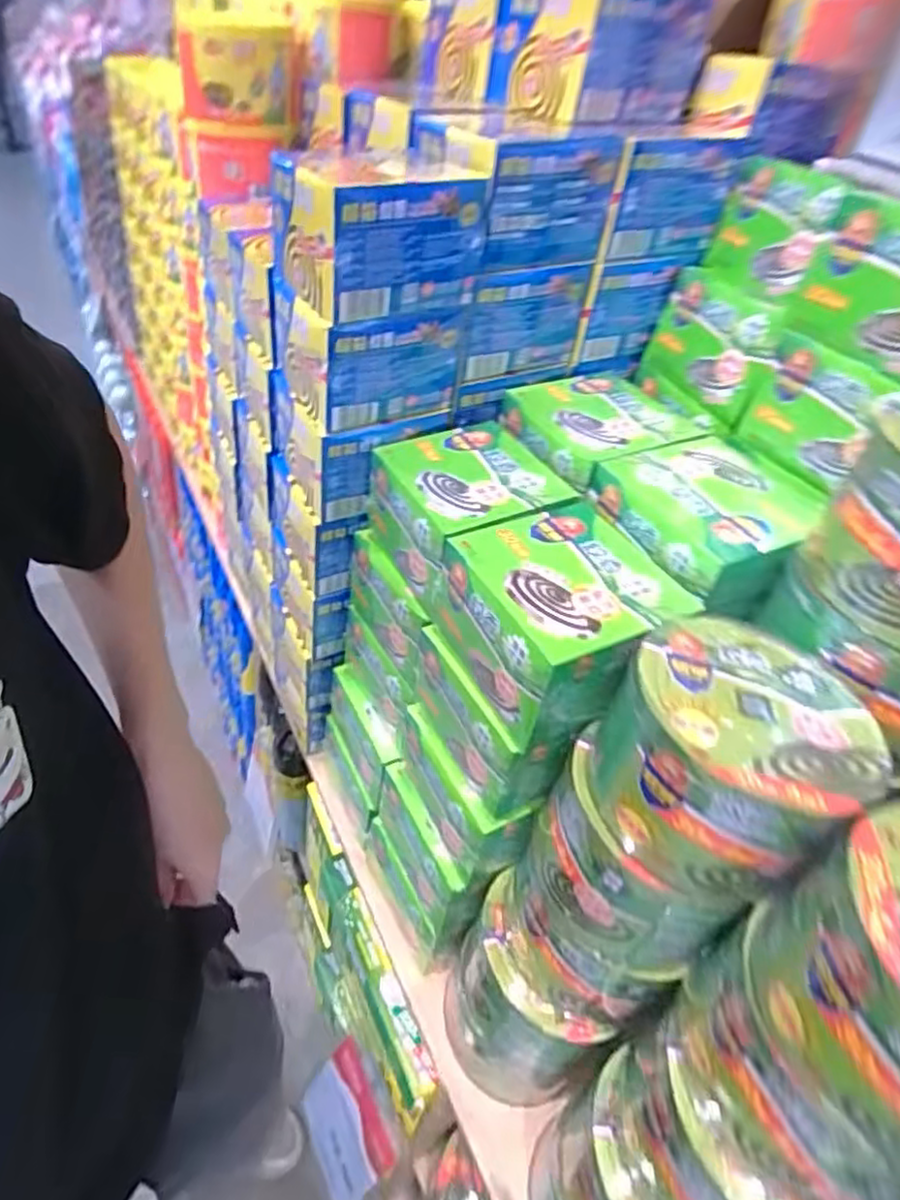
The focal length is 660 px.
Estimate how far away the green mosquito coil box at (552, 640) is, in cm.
51.2
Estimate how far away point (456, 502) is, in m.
0.56
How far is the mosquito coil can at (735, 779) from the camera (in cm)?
41.8
